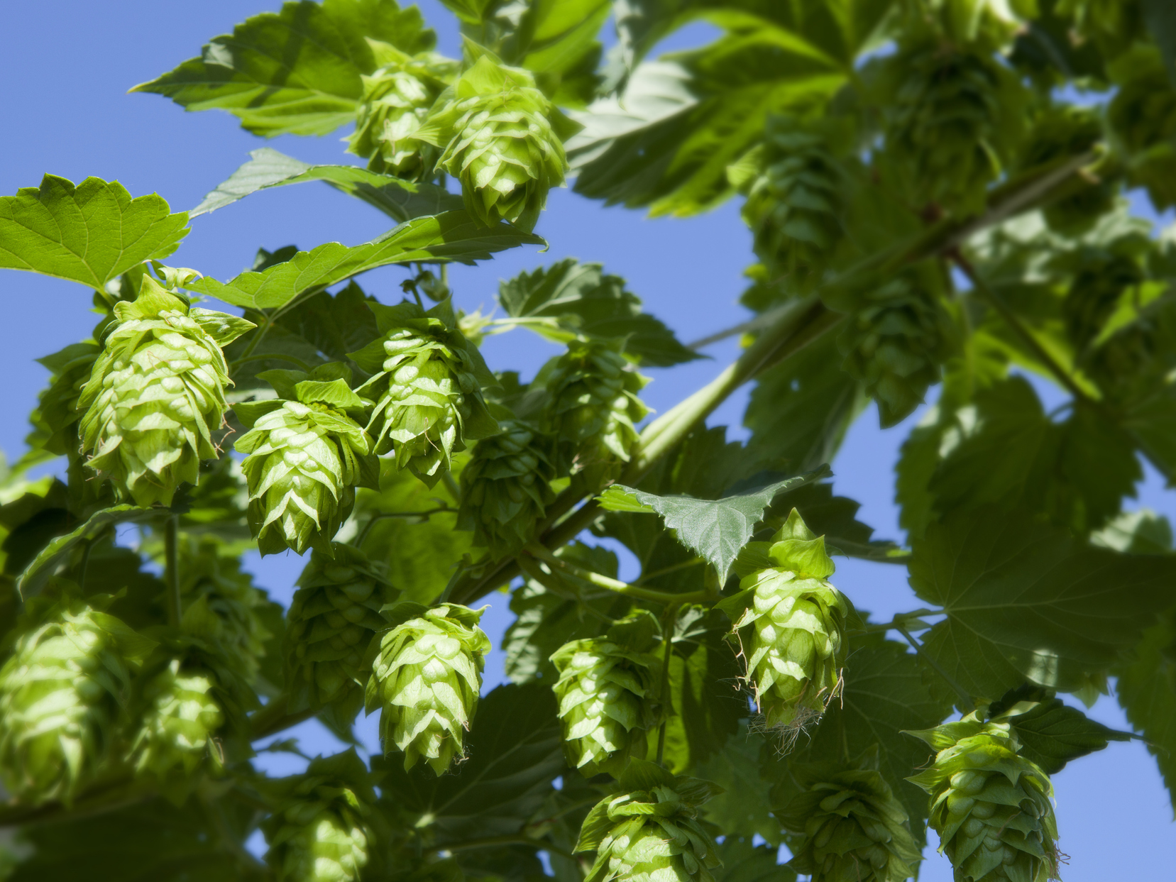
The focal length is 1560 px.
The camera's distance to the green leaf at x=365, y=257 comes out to 0.354m.
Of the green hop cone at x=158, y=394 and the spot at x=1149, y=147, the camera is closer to the green hop cone at x=158, y=394.
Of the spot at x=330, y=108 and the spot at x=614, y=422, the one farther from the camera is the spot at x=330, y=108.
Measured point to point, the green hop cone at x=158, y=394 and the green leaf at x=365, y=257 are 0.065m apart.
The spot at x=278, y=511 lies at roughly 0.310m from the camera.
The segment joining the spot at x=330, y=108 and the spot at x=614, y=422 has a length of 0.158m.
